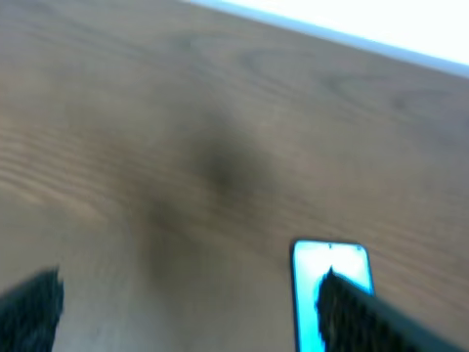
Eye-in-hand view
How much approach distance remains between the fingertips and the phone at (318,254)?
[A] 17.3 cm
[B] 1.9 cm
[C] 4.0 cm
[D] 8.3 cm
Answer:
A
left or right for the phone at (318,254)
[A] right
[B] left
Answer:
A
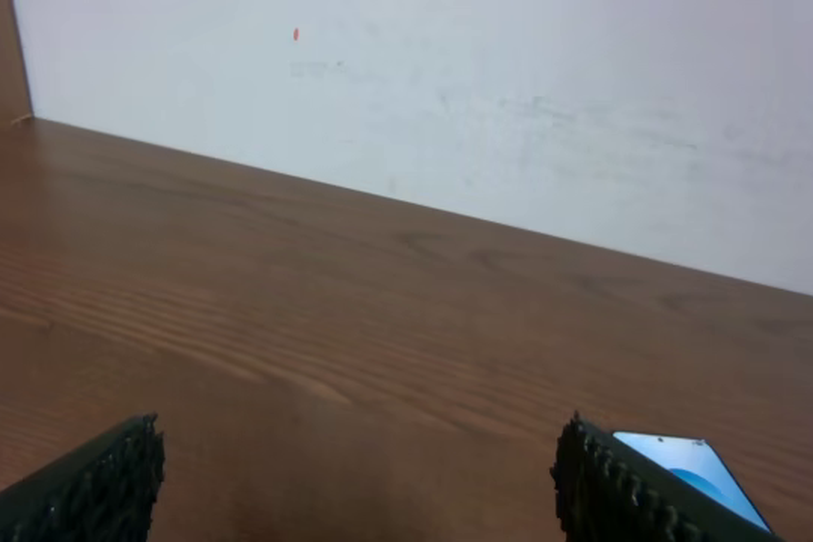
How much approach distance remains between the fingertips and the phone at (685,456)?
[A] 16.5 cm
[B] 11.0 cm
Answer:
A
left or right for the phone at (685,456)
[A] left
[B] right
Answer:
B
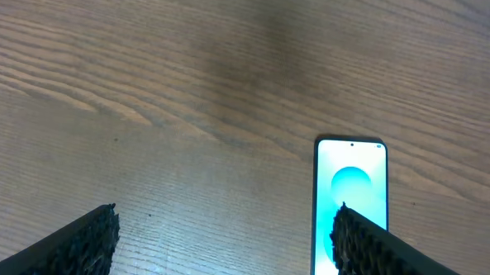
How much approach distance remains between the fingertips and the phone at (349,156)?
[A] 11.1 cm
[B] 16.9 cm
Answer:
B
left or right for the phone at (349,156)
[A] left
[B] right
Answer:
B
